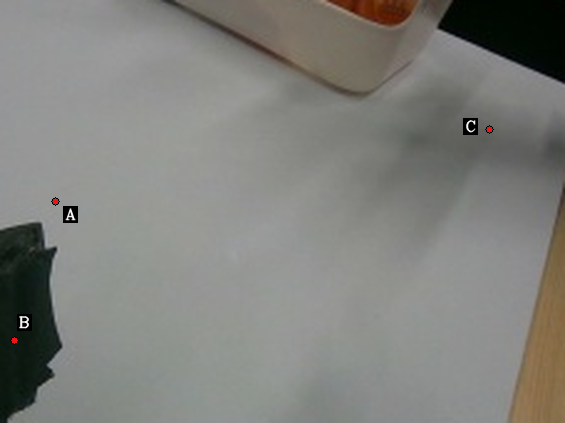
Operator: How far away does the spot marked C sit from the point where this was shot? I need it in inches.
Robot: About 14.7 inches
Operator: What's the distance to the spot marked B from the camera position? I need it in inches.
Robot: About 2.9 inches
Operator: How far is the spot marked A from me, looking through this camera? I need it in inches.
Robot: About 8.4 inches
